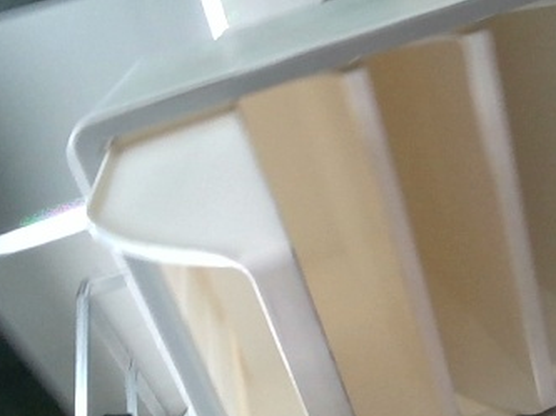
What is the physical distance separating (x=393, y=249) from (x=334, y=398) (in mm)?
149

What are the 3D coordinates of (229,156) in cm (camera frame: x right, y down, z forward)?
(-2.0, -2.2, 27.8)

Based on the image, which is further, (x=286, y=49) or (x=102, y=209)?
(x=286, y=49)

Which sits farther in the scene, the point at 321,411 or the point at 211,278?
the point at 211,278

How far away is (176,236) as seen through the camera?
231 millimetres

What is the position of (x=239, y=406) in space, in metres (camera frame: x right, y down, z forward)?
(-0.021, 0.112, 0.372)

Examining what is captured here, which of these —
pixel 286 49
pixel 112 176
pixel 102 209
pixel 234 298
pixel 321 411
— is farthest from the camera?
pixel 234 298

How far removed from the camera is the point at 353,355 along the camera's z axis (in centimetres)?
37.9

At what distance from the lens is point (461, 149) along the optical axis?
350 mm

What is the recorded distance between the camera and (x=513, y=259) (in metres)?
0.366

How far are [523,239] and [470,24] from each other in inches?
5.06

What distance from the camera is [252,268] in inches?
8.04

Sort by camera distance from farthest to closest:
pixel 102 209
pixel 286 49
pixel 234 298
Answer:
pixel 234 298
pixel 286 49
pixel 102 209

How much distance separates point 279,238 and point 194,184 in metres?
0.067

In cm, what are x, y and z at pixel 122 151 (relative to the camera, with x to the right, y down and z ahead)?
(-7.1, -2.7, 31.4)

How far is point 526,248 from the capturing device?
363mm

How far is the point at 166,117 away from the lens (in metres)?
0.302

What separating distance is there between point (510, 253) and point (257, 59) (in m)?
0.181

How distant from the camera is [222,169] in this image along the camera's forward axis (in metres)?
0.268

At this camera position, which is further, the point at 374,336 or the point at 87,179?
the point at 374,336

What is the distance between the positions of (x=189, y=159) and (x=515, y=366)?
260mm

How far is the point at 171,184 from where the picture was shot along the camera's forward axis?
270 millimetres

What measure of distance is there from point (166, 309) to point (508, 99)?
218 mm
